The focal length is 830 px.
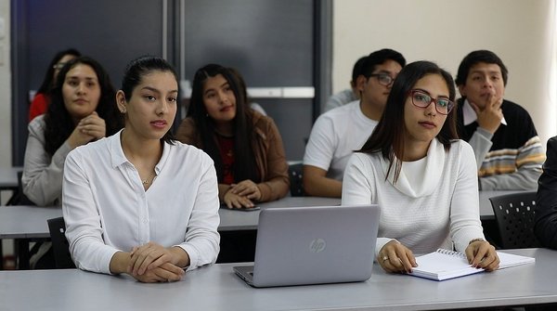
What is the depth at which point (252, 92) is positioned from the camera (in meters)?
6.10

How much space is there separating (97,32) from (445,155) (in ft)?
11.8

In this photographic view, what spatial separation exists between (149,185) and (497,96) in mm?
2270

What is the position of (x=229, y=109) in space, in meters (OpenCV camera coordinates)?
(-0.23, -0.22, 3.93)

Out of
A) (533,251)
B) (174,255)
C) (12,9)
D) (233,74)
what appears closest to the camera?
(174,255)

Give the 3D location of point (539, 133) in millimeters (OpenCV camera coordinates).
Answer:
(1983, -169, 6297)

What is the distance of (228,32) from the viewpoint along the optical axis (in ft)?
20.0

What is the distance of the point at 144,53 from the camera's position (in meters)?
5.95

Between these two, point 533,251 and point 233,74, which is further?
point 233,74

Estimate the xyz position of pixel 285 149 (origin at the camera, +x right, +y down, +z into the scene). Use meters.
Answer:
(0.05, -0.05, 6.27)

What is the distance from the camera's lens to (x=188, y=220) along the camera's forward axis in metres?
2.67

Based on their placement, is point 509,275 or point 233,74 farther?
point 233,74

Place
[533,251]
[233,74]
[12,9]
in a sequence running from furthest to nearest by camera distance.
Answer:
[12,9] → [233,74] → [533,251]

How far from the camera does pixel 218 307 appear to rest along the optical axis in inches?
80.2

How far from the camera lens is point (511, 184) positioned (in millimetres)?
4215

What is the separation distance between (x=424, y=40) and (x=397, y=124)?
3670 mm

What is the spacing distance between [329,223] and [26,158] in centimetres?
213

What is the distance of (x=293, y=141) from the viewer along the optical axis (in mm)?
6301

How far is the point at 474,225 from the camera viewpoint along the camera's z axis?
2789 millimetres

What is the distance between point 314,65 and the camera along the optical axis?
6312 mm

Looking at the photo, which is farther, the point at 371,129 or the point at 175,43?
the point at 175,43

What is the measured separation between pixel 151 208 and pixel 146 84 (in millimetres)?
395

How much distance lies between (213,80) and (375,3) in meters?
2.64
